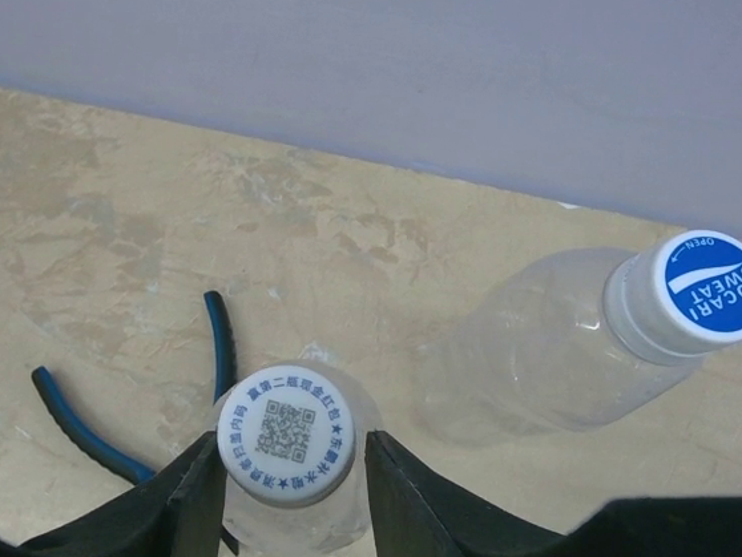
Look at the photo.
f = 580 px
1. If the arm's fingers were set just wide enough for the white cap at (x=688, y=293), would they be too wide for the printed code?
yes
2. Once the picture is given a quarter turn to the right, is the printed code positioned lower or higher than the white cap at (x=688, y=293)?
higher
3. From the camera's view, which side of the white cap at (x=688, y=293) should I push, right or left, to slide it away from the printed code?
left
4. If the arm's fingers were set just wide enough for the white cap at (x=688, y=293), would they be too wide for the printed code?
yes
